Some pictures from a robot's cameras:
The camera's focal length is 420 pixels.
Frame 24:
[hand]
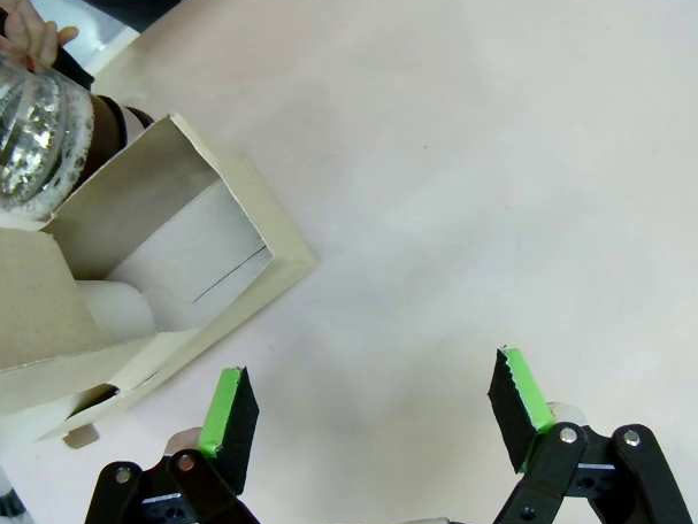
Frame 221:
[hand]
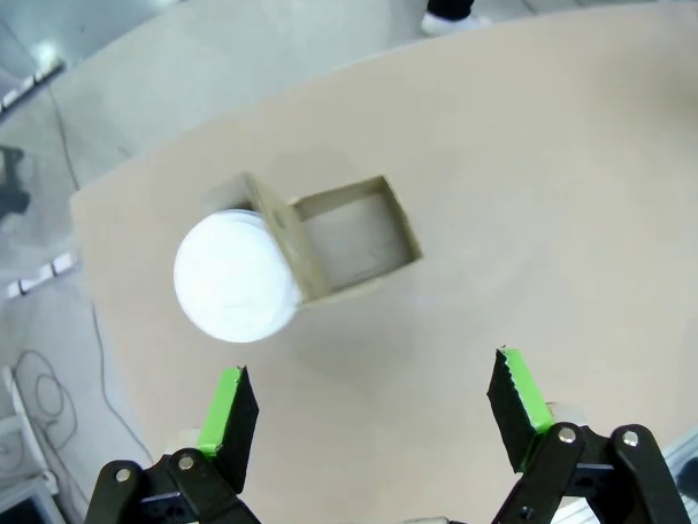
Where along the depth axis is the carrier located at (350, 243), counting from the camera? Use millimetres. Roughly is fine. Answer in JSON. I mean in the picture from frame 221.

{"answer_mm": 451}

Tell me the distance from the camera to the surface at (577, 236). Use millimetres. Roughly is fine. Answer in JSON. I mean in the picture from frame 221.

{"answer_mm": 436}

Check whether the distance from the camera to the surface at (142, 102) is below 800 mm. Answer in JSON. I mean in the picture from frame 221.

{"answer": false}

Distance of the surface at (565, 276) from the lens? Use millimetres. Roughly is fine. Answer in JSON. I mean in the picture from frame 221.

{"answer_mm": 434}

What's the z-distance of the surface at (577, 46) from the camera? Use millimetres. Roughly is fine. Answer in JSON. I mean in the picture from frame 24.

{"answer_mm": 231}

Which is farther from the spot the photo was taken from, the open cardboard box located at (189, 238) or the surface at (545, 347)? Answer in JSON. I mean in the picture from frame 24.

{"answer": "open cardboard box located at (189, 238)"}

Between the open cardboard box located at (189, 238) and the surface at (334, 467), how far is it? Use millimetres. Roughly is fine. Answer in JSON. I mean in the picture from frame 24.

{"answer_mm": 172}

